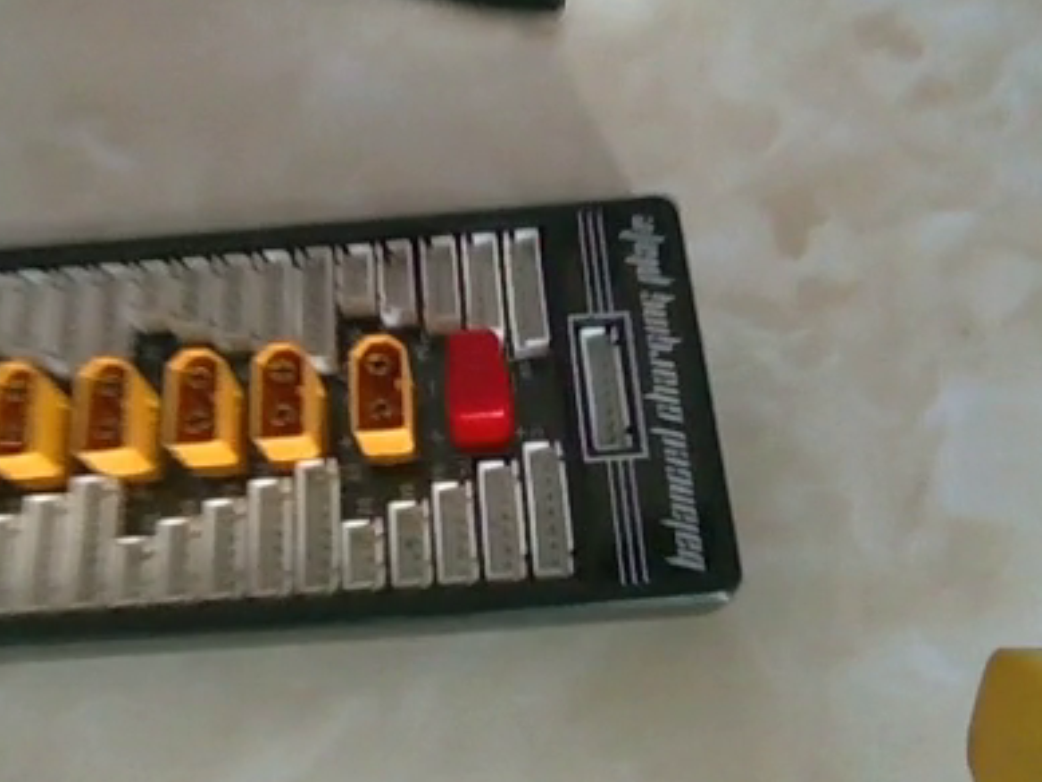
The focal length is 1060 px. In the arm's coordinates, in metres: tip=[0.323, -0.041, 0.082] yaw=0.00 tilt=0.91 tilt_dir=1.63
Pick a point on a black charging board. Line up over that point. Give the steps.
Black charging board: pixel (293, 443)
Where the gripper would land: (491, 756)
Gap right in the image: about -0.028 m
Gap up in the image: about 0.042 m
Image right, in the arm's axes = (cos(yaw), sin(yaw)) = (cos(0.00), sin(0.00)) = (1.000, 0.000)
Image up, in the arm's axes = (-sin(yaw), cos(yaw)) = (0.000, 1.000)
Move = gap right * image right + gap up * image up = -0.028 * (1.000, 0.000) + 0.042 * (0.000, 1.000) = (-0.028, 0.042) m
Goal = tip + move = (0.323, -0.041) + (-0.028, 0.042) = (0.295, 0.001) m
Length of the move = sqrt((-0.028)^2 + 0.042^2) = 0.050 m
Lined up before moving (within 0.02 m)? 0.050 >= 0.02, so no
